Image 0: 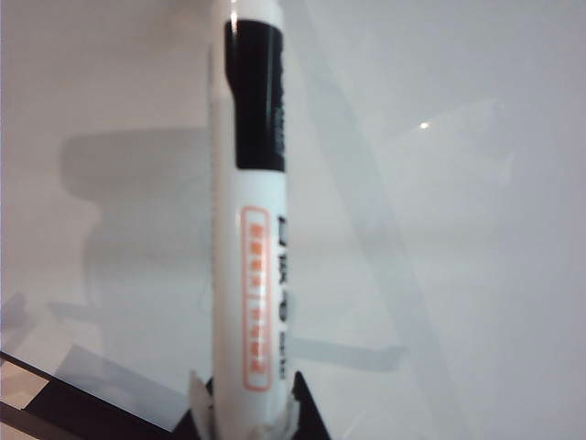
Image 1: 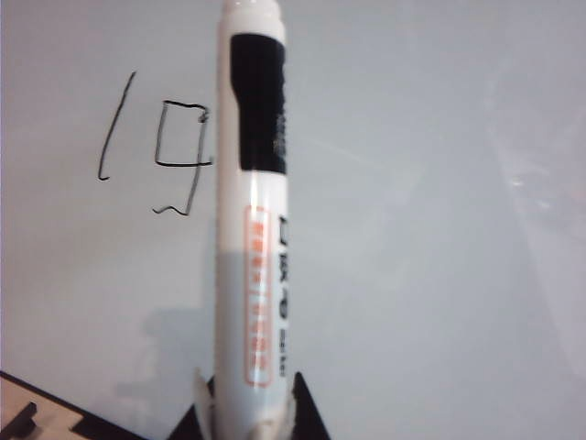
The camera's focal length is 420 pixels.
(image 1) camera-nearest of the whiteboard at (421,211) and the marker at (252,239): marker
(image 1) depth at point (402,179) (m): 0.353
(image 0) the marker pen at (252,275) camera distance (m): 0.078
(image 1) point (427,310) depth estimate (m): 0.406
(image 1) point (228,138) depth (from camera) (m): 0.082
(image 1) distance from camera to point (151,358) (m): 0.569
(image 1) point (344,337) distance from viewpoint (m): 0.454
